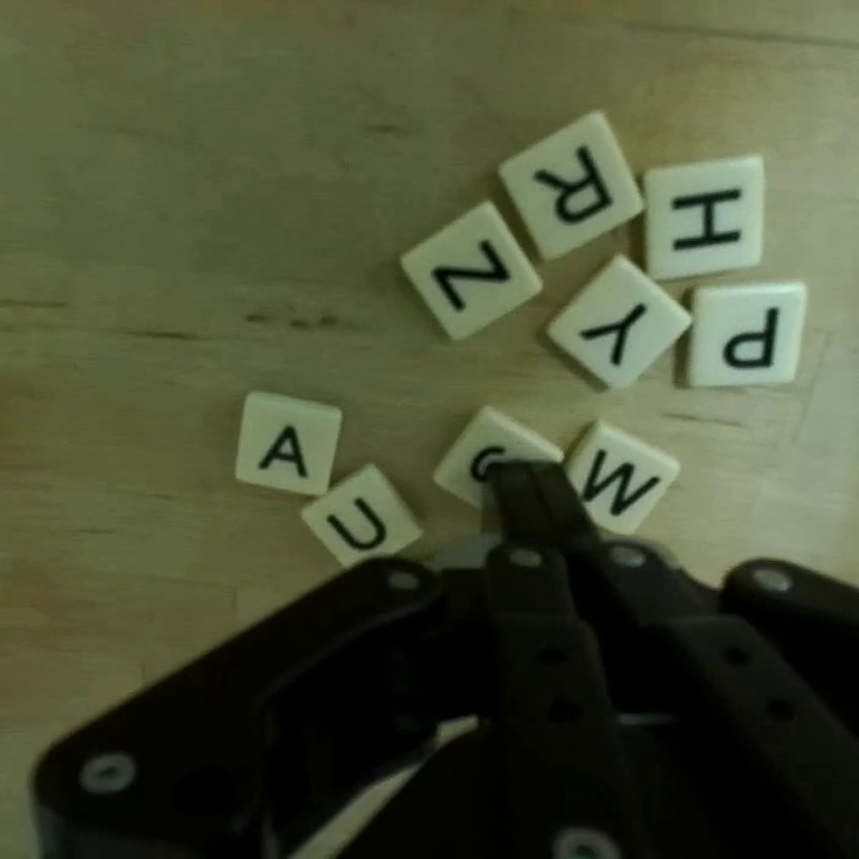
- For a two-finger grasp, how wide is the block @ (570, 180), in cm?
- 1.9 centimetres
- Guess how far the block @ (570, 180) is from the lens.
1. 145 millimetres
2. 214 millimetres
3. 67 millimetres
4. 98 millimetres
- 1. 145 millimetres
